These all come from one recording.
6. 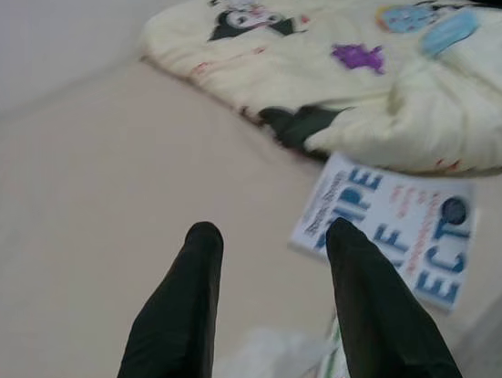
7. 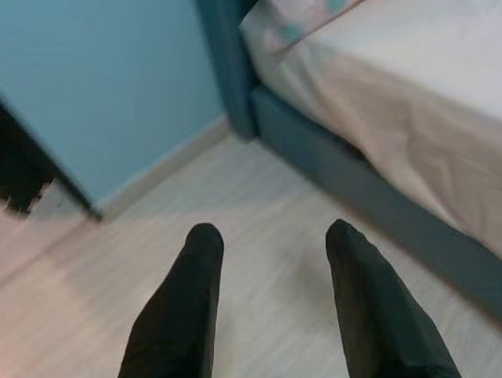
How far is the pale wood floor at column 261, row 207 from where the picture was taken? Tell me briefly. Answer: 850 millimetres or so.
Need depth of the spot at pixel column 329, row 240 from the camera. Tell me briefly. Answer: Close to 100 millimetres.
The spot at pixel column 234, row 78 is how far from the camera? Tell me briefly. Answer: About 822 millimetres.
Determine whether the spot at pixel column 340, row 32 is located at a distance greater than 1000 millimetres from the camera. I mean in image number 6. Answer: no
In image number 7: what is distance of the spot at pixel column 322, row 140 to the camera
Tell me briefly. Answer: 739 millimetres or so.
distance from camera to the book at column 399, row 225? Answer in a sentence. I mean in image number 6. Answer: Its depth is about 447 millimetres.
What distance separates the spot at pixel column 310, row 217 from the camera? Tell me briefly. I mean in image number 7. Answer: 820 millimetres or so.
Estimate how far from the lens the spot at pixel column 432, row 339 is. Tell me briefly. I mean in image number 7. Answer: Depth: 66 millimetres.
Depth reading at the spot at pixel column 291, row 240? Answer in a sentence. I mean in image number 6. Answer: The camera is 465 millimetres from the spot at pixel column 291, row 240.
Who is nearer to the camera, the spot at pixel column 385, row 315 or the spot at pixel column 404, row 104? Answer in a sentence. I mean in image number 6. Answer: Pretty sure it's the spot at pixel column 385, row 315.
